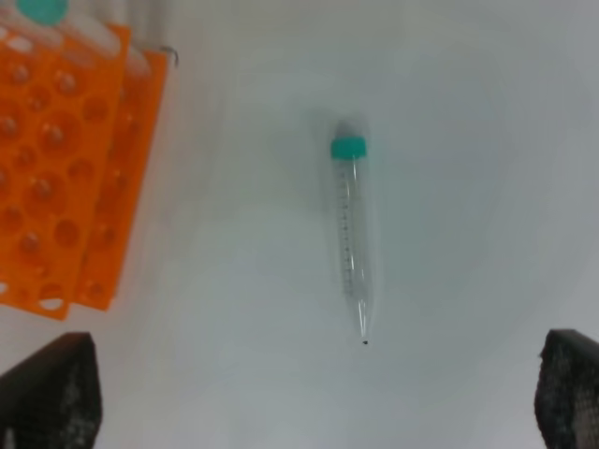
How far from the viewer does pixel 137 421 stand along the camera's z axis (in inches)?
14.51

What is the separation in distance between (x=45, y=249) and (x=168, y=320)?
8.7 centimetres

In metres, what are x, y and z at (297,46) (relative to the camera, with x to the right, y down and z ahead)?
(-0.003, -0.115, 0.366)

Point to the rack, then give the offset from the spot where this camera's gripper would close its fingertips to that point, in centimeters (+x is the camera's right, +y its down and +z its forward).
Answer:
(56, 168), offset (-14.3, -6.2, 21.0)

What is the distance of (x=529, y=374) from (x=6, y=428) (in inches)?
11.95

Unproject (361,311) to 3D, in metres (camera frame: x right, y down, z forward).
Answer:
(0.037, 0.052, 0.348)

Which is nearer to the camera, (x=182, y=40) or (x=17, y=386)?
(x=17, y=386)

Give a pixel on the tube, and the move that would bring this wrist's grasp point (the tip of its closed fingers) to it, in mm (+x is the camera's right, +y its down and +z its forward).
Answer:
(351, 234), offset (28, -24, 232)

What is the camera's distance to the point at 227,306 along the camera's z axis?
0.363 m

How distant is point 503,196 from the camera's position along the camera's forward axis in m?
0.339

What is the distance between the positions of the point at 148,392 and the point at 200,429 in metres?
0.042

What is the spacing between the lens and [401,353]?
1.124ft

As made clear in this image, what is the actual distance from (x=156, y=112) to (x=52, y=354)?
0.280 meters

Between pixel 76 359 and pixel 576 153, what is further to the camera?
pixel 576 153

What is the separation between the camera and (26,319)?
0.386m

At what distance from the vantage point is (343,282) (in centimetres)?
35.1

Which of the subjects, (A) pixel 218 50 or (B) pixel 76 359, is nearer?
(B) pixel 76 359

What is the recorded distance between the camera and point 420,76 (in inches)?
13.83

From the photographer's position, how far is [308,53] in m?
0.364
